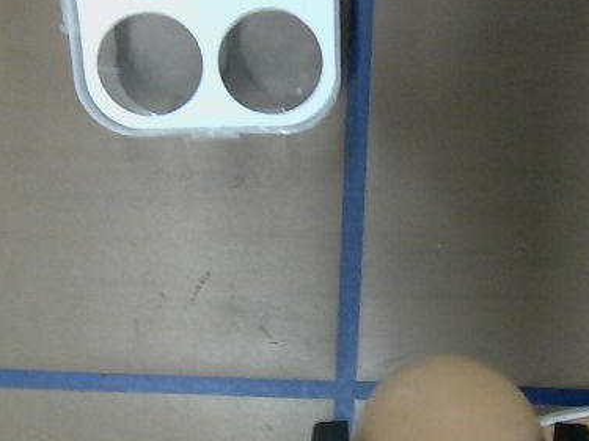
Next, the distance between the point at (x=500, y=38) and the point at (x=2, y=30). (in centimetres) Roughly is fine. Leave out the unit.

21

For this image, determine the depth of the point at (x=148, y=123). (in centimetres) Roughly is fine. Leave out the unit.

29

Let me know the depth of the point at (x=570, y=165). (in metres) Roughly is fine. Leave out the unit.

0.30

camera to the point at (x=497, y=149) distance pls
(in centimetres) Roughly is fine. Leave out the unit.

31

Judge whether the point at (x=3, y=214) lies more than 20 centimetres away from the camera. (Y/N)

Y

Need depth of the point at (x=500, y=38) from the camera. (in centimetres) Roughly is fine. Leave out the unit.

29

